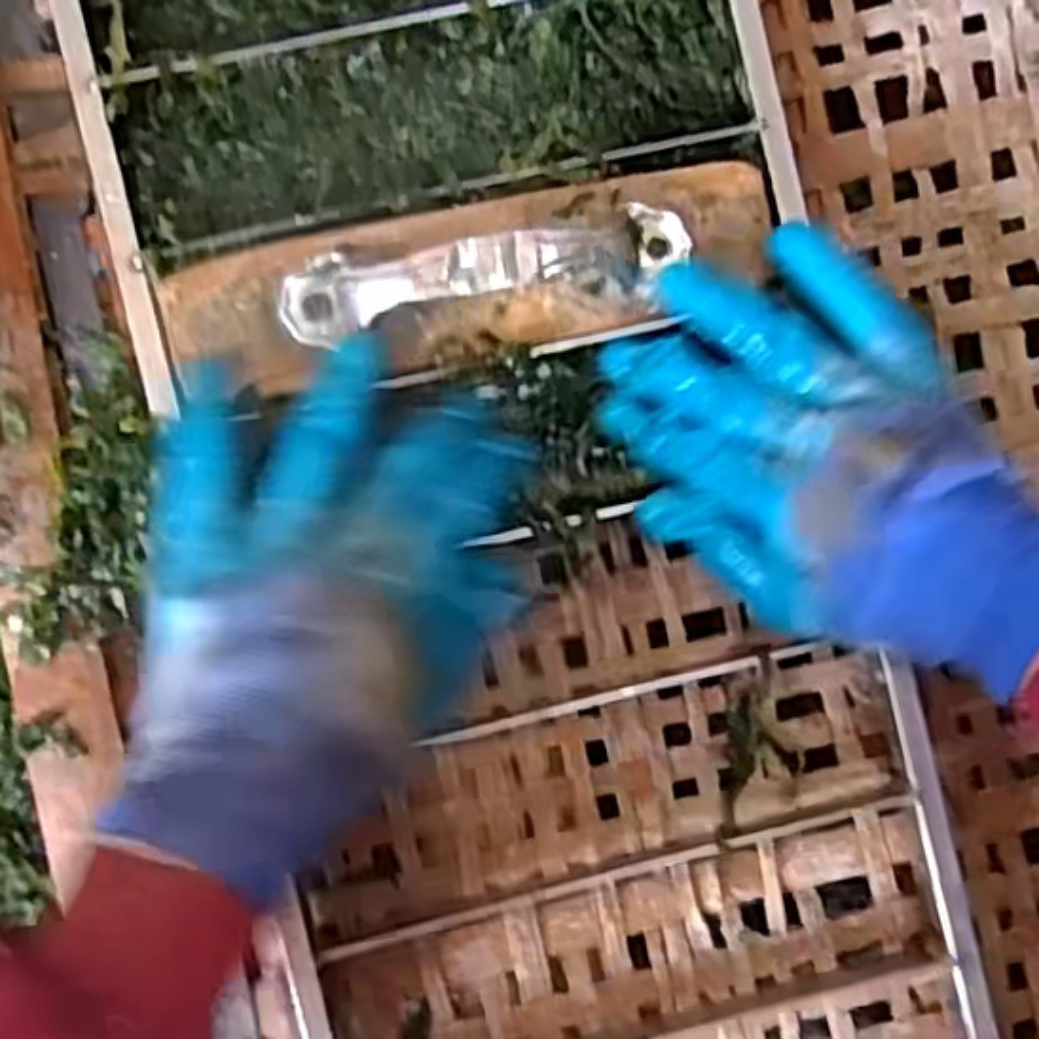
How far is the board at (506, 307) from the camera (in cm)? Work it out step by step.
Endpoints: (164, 333), (769, 231)
True size ≈ 21.0 cm
Size in pixels = sqrt((769 - 164)^2 + (333 - 231)^2) = 614 px
Focal length ≈ 1130 px
Depth = focal length * true size / size in pixels = 1130 * 21.0 / 614 = 38.6 cm
